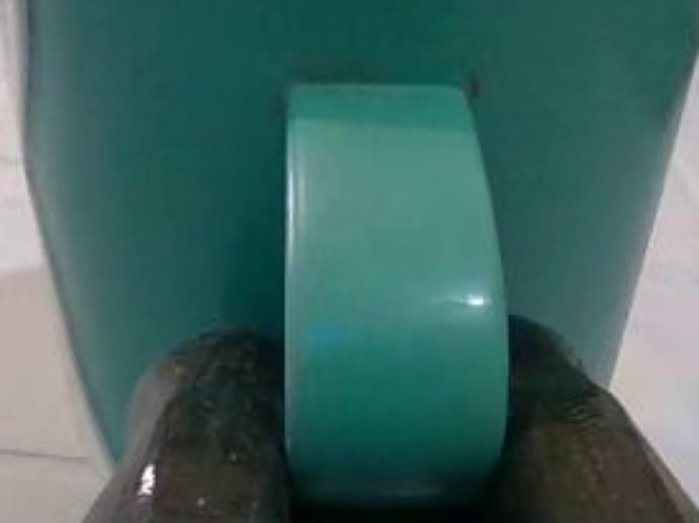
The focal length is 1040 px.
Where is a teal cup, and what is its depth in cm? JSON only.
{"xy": [357, 44], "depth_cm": 8.4}
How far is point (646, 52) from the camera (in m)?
0.101
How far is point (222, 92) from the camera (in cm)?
8.9
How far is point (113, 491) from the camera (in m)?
0.069
